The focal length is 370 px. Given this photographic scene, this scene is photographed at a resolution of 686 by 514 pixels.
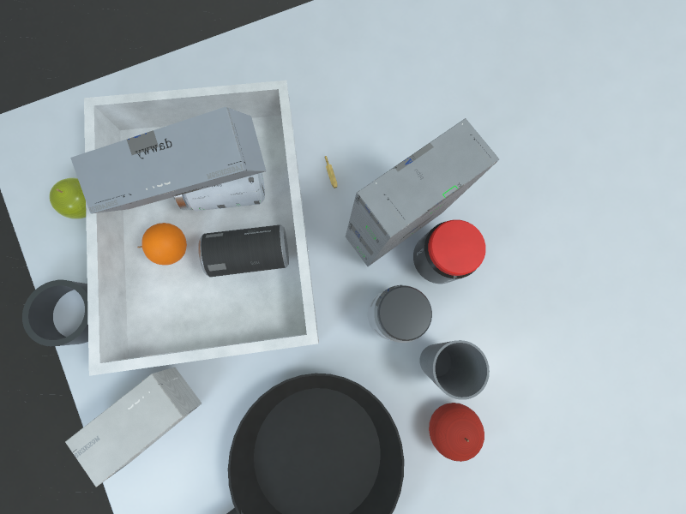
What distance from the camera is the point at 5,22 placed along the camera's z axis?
4.359 ft

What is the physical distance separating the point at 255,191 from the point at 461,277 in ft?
1.060

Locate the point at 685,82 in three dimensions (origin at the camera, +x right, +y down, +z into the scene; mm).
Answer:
(641, -327, 697)

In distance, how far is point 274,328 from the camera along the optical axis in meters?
0.577

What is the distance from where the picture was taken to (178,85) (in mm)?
644

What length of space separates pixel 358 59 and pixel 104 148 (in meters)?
0.445

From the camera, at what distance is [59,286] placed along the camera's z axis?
0.536 m

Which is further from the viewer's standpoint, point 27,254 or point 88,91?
point 88,91

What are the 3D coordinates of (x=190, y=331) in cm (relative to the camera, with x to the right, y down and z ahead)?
(-23.3, 11.4, 57.0)

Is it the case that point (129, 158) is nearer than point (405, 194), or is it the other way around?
point (405, 194)

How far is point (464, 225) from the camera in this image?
1.721 feet

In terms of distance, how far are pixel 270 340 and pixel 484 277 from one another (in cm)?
35.7

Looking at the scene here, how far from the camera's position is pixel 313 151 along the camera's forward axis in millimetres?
635

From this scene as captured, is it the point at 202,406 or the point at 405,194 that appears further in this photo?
the point at 202,406

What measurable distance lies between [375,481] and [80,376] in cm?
46.3

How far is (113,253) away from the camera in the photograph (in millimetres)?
554

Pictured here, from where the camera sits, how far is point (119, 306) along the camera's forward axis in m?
0.552
